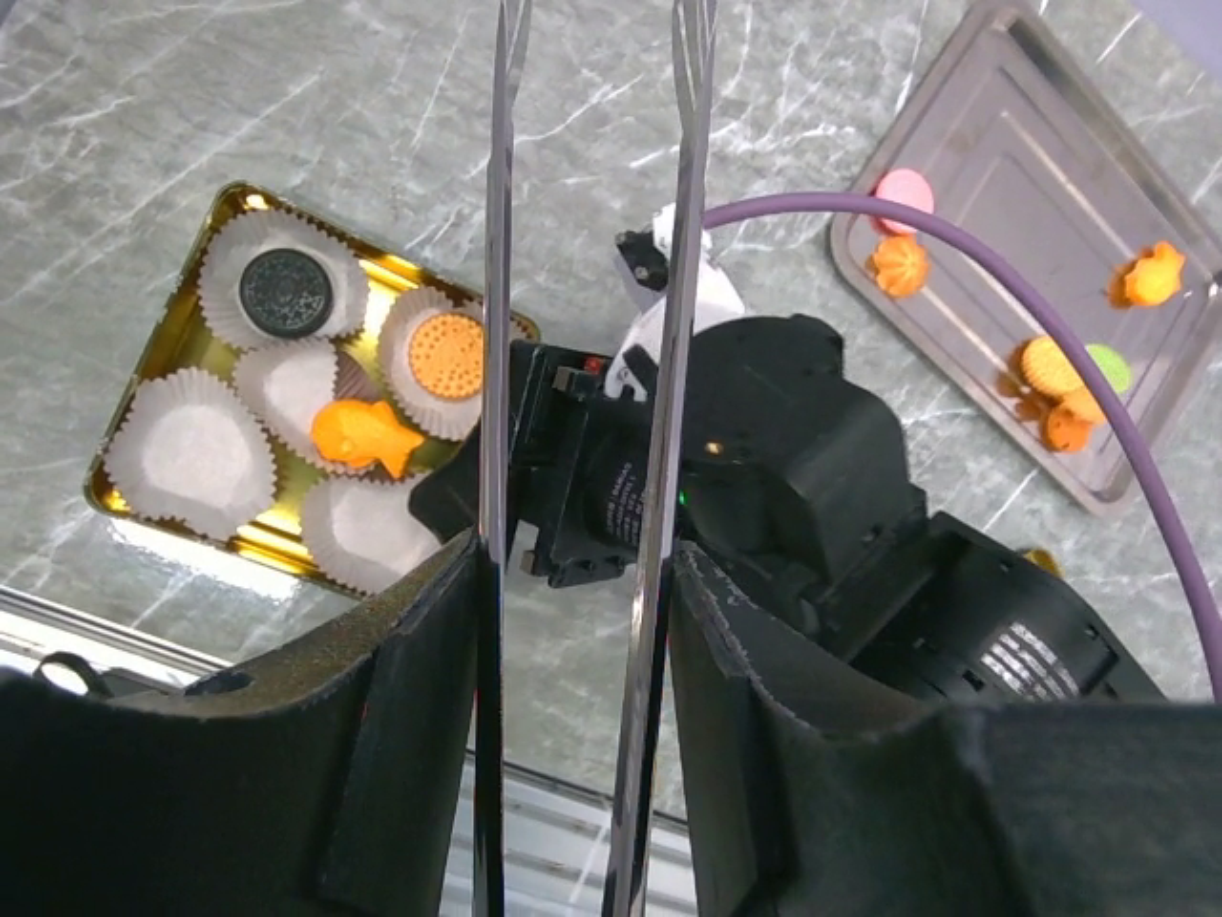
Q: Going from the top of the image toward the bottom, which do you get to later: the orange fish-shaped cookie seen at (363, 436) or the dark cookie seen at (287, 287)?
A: The orange fish-shaped cookie.
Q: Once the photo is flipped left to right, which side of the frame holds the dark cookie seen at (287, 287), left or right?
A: Right.
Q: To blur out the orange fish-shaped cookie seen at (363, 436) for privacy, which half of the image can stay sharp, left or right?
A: Right.
